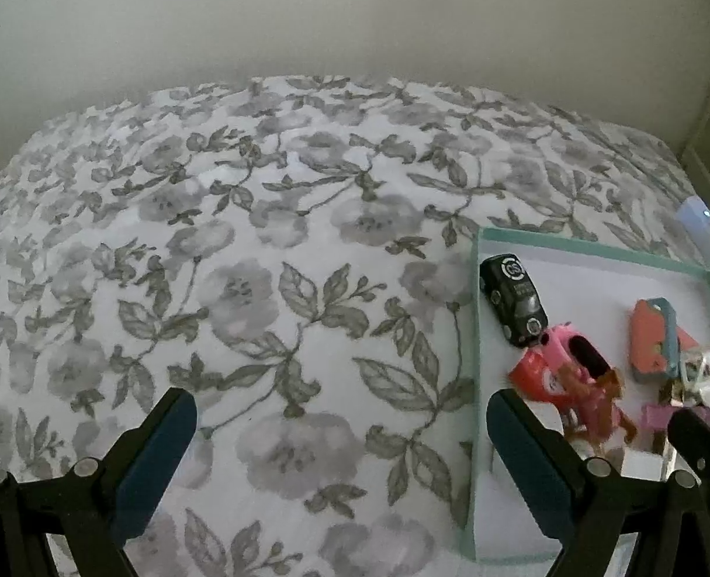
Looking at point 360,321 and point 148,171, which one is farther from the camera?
point 148,171

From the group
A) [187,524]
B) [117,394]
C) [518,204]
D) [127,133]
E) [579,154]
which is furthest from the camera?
[127,133]

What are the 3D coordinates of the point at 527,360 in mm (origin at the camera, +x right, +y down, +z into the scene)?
(109, 45, 205)

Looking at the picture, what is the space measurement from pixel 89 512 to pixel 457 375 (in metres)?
0.218

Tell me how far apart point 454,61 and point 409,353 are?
0.437m

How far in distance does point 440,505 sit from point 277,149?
1.158 ft

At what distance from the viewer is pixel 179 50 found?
0.447 meters

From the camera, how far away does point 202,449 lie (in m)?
0.201

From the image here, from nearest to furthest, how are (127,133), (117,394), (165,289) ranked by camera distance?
(117,394) → (165,289) → (127,133)

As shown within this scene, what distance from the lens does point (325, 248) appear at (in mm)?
285

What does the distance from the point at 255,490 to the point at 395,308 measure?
15.5 cm

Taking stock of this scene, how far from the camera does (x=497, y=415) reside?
10.3 cm

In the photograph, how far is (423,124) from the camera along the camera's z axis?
0.377 meters

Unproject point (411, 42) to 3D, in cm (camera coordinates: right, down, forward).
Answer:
(8.4, -35.0, 42.2)

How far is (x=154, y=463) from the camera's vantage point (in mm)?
74

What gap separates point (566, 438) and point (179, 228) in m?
0.346

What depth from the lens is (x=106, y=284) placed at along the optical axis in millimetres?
272

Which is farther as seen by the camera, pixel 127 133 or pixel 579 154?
pixel 127 133

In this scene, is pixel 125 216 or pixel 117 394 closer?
pixel 117 394

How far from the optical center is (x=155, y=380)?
22.6 cm

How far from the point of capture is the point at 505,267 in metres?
0.235

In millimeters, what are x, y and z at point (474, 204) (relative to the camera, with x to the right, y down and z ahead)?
(108, -75, 306)

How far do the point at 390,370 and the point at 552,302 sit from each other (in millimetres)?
139
